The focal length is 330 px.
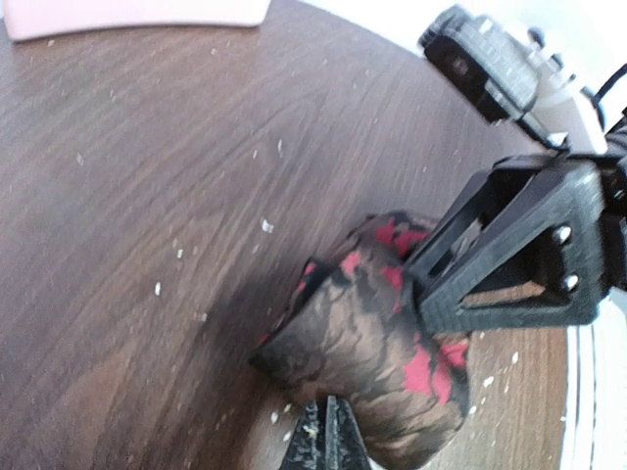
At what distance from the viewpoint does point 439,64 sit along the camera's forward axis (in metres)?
0.124

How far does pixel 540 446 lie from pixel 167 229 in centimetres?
26.1

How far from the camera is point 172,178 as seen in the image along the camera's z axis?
173mm

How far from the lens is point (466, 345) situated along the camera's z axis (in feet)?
0.402

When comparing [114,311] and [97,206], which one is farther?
[97,206]

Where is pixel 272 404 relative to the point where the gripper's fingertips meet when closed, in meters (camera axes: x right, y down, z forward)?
(-0.023, 0.017, 0.037)

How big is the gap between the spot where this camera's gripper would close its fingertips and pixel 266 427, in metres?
0.047

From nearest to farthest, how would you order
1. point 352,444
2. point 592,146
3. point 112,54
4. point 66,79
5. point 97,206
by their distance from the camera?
point 352,444, point 592,146, point 97,206, point 66,79, point 112,54

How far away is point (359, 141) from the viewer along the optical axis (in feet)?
0.802

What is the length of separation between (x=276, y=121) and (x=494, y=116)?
153 millimetres

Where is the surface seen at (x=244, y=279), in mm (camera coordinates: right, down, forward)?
(-38, 17, 157)

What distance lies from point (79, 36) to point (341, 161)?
0.293 metres

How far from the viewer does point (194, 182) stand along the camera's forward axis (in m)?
0.177

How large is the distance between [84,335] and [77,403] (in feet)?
0.101

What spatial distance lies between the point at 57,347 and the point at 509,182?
8.81 inches

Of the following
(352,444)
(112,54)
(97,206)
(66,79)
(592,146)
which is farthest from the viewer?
(112,54)

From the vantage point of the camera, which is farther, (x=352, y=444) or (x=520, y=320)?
(x=520, y=320)

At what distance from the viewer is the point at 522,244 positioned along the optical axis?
103mm

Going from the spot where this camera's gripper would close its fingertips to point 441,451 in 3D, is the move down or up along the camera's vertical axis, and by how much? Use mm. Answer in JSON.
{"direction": "down", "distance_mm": 54}

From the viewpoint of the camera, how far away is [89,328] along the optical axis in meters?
0.118

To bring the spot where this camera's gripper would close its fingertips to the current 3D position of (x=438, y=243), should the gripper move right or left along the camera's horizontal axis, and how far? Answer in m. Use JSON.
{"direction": "right", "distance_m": 0.054}

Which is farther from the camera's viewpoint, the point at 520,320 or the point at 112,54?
the point at 112,54

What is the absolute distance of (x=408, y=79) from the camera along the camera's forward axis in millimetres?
344

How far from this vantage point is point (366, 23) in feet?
1.346

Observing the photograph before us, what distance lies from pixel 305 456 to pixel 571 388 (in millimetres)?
240

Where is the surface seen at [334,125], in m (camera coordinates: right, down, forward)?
(0.009, -0.092, 0.245)

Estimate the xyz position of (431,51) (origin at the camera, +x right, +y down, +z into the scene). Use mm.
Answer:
(47, -83, 120)
